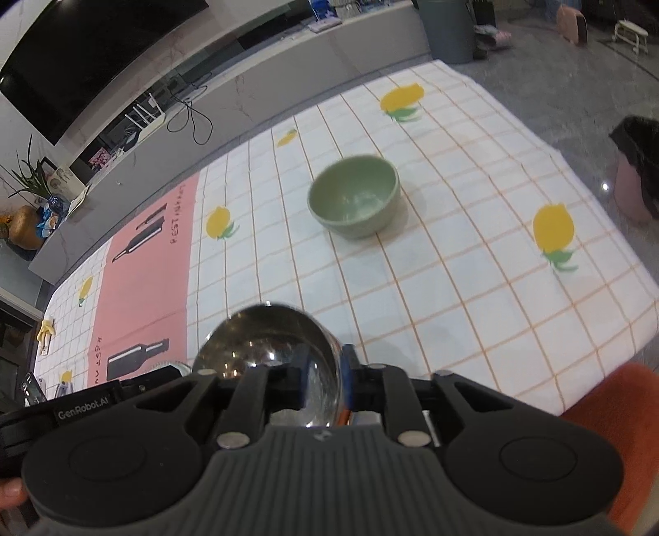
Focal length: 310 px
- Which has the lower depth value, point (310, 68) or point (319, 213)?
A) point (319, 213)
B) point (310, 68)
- A)
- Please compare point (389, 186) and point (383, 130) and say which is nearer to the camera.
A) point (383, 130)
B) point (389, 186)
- B)
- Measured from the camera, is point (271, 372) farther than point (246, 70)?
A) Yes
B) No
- B)
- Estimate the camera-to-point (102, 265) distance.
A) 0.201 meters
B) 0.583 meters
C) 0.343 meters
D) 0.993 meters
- B)
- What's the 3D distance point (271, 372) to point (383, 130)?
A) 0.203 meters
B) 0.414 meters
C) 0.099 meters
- B)
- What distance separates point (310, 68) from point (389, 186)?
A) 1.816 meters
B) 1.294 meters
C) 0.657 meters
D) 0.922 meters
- B)
